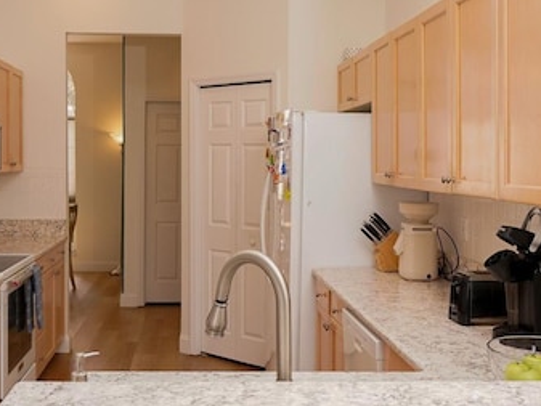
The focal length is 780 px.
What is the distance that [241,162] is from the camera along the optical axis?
5.69 m

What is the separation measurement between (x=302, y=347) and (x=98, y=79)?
257 inches

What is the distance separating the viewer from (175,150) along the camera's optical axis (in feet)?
27.0

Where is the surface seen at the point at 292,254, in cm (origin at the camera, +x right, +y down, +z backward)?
(12, 28, -428)

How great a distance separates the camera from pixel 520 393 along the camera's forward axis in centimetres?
132

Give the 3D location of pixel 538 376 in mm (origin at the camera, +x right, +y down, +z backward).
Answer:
(602, 389, -1750)

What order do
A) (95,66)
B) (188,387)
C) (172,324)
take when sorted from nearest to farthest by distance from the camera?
(188,387), (172,324), (95,66)

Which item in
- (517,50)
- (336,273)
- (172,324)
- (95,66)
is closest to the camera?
(517,50)

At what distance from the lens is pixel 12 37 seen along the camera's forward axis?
19.2 ft

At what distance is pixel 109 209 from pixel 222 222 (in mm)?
4772

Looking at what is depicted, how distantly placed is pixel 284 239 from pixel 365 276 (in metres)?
0.59

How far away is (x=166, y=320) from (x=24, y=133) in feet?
7.76

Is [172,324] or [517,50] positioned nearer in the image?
[517,50]

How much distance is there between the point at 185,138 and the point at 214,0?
105 cm

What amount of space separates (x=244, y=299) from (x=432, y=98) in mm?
2794

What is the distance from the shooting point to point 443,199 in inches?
173

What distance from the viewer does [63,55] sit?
5.91 m

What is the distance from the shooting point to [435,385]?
53.4 inches

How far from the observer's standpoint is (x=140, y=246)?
799cm

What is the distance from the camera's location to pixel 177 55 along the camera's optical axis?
26.2 feet

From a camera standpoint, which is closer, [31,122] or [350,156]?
[350,156]

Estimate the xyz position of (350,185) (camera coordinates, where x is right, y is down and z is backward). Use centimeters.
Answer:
(44, -10, -432)

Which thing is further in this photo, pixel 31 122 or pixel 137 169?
pixel 137 169
